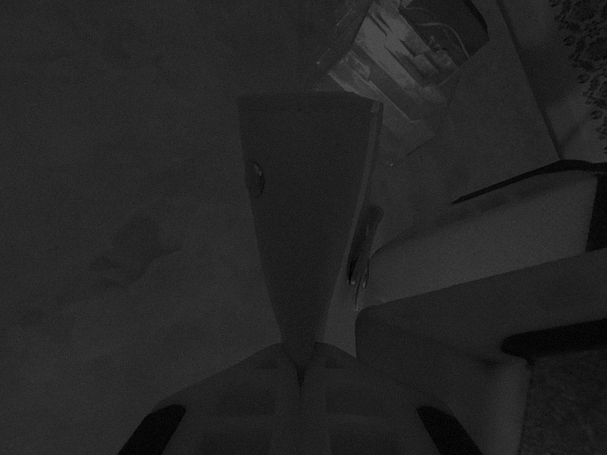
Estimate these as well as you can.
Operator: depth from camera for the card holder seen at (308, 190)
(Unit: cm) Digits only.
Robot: 7.2
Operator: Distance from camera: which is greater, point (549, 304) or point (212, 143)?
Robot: point (212, 143)
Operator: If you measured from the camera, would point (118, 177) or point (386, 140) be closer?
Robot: point (118, 177)
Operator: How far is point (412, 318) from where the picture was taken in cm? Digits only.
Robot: 7.3
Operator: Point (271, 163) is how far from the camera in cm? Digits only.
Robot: 7.2
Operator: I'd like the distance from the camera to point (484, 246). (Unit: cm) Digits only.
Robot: 10.5
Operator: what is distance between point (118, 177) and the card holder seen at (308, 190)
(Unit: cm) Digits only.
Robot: 15.7
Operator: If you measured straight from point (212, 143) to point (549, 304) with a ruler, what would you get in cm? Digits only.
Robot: 20.3
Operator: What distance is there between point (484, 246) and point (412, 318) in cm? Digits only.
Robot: 4.6
